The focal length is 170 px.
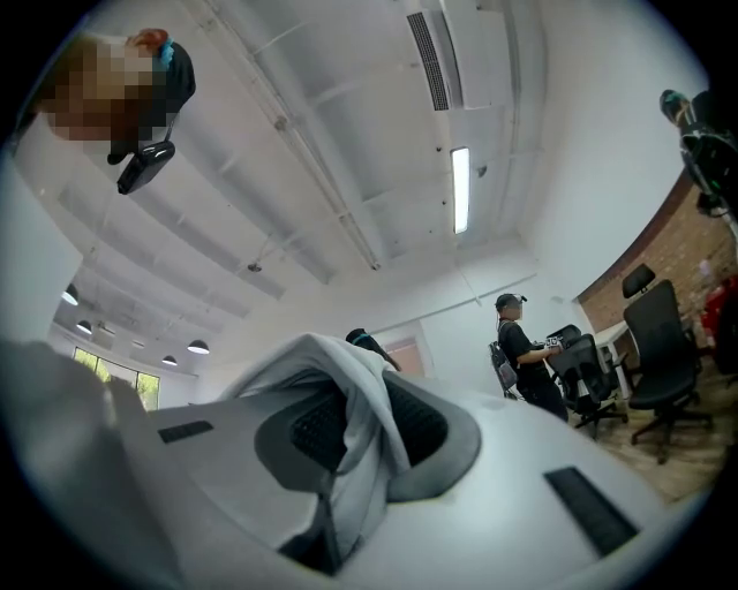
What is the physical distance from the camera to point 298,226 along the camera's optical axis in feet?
8.422

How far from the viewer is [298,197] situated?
2.154 meters

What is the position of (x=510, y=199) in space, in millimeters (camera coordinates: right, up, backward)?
(2320, 1534, -2292)

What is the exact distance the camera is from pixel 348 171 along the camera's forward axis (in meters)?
1.958

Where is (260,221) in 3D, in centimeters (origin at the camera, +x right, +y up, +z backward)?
(-168.3, 103.3, -224.7)

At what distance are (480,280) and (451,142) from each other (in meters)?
2.177

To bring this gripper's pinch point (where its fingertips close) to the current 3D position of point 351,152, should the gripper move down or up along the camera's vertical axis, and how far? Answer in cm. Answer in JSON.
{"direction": "up", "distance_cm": 171.3}

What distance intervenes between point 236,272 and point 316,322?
191.4 centimetres

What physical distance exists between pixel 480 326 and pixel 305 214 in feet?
10.682

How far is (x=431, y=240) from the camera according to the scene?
10.553ft

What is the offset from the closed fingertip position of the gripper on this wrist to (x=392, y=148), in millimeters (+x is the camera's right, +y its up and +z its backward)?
(251, 1799, -1669)

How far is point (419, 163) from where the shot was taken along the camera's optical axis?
6.468ft

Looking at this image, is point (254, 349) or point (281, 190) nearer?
point (281, 190)

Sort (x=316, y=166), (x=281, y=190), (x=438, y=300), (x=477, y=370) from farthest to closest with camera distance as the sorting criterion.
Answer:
(x=438, y=300)
(x=477, y=370)
(x=281, y=190)
(x=316, y=166)

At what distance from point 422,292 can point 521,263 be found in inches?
75.98

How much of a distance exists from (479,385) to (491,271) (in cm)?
192.0

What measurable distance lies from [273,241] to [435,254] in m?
2.891

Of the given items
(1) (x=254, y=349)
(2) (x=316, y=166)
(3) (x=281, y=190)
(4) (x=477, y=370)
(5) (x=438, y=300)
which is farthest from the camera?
(1) (x=254, y=349)

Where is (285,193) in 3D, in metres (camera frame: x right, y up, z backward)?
(-1.189, 1.335, -2.053)

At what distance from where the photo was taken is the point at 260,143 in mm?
1415

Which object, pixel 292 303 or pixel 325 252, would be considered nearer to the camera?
pixel 325 252

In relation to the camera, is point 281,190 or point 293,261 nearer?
point 281,190

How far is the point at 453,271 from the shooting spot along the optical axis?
2981 mm

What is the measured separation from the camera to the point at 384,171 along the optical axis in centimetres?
203.2

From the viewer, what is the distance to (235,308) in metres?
4.072

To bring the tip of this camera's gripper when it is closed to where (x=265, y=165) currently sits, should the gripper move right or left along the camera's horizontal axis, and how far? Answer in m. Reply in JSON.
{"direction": "left", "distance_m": 1.296}

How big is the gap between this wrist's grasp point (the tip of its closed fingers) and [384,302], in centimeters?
313.4
